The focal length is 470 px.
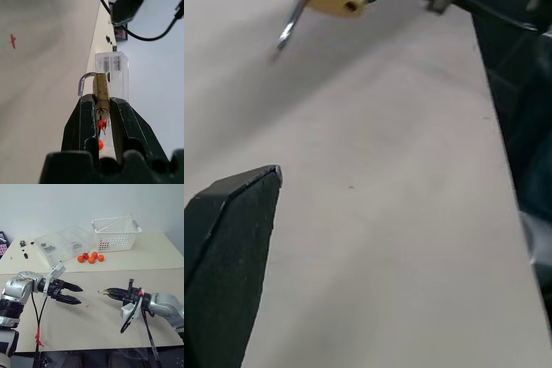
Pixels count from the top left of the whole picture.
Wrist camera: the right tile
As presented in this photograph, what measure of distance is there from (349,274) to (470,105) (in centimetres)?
15.9

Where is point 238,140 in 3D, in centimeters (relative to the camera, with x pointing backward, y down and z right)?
(-21.9, -2.1, -6.0)

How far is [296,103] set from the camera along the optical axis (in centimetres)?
24.5

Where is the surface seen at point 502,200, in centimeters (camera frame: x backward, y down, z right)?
(-26.8, 0.9, 7.8)

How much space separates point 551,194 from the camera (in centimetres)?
84.8

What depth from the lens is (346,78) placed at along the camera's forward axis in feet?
0.89

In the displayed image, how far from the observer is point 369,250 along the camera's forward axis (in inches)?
8.38

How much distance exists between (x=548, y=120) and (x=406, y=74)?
654 mm

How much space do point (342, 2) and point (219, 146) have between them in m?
0.10

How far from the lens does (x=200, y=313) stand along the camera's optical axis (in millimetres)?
67

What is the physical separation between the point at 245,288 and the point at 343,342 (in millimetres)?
111

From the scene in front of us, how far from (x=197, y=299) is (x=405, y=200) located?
17.7cm

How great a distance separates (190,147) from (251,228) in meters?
0.14

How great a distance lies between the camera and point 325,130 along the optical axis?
0.796ft

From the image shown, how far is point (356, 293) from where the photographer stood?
19.9 cm

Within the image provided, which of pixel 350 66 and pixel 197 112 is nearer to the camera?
pixel 197 112

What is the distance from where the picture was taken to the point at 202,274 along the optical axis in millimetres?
67

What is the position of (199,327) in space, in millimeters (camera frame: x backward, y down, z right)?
(-66, 20, -23)

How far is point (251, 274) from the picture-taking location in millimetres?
86
